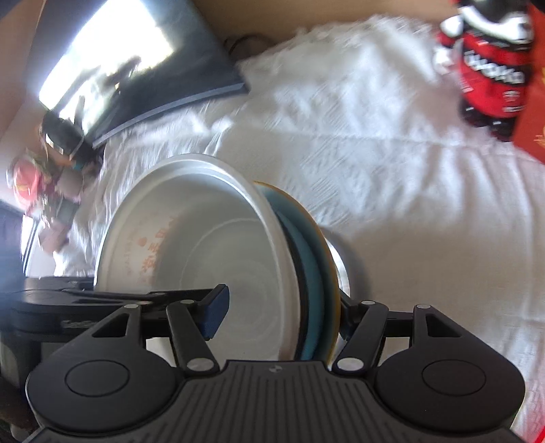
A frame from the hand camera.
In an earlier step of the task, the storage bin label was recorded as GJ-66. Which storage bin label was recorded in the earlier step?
GJ-66

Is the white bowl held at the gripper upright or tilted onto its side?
Tilted onto its side

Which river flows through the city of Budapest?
The Danube flows through Budapest.

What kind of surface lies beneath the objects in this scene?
The objects are on a surface covered with a pale, patterned cloth.

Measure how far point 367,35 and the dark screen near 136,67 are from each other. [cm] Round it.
39

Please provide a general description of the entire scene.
A white bowl is tilted on its side at a black gripper, with darker round dishware visible just behind it. Beneath them is a pale cloth with a decorative pattern, and a dark screen stands towards the upper left. A red and black object with white details is partly visible at the upper right.

